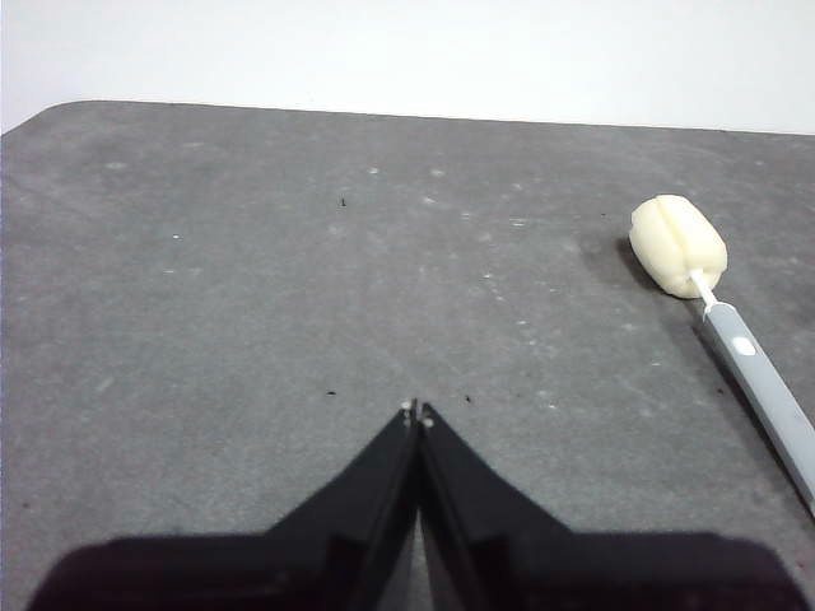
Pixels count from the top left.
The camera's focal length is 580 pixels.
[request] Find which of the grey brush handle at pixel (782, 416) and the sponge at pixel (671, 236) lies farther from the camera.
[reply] the sponge
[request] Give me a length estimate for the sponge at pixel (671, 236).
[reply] about 81 mm
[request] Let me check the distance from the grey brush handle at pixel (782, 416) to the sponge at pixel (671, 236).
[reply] about 149 mm
